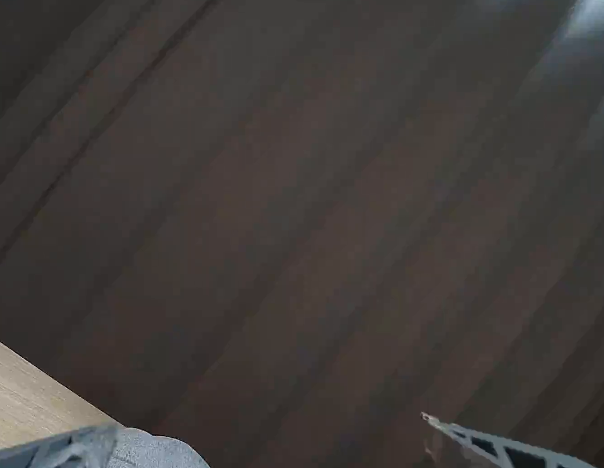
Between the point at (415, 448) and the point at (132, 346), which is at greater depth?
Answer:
the point at (415, 448)
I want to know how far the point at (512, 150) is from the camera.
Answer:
about 109.2 cm
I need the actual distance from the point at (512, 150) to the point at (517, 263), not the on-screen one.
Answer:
about 27.4 cm
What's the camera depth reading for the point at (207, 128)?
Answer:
about 89.7 cm
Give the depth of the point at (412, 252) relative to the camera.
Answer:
about 102.7 cm
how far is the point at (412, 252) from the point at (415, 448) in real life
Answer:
about 50.0 cm
